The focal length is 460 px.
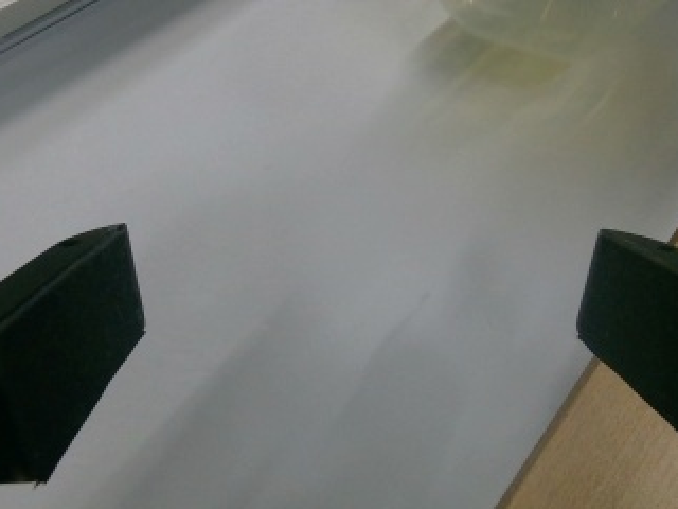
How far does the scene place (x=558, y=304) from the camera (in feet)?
0.450

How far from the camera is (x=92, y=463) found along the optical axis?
0.377 ft

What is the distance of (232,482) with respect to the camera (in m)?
0.113

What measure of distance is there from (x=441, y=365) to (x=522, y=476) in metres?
0.034

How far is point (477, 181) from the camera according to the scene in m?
0.160

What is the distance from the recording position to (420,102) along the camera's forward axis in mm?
179

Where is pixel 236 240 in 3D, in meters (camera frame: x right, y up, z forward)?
(-0.033, 0.004, 0.148)

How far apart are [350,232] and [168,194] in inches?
2.54

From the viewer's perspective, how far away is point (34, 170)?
0.535ft

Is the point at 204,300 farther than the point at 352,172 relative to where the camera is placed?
No

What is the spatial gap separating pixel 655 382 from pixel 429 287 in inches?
2.70

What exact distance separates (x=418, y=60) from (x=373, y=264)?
0.098 metres

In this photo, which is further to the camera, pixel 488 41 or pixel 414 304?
pixel 488 41

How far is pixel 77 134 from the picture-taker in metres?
0.172

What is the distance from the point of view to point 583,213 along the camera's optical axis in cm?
15.4

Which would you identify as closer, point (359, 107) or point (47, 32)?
point (359, 107)

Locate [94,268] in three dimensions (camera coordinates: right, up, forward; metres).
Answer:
(-0.040, -0.002, 0.074)

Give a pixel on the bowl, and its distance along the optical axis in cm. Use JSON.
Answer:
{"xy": [539, 28], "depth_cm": 20.1}
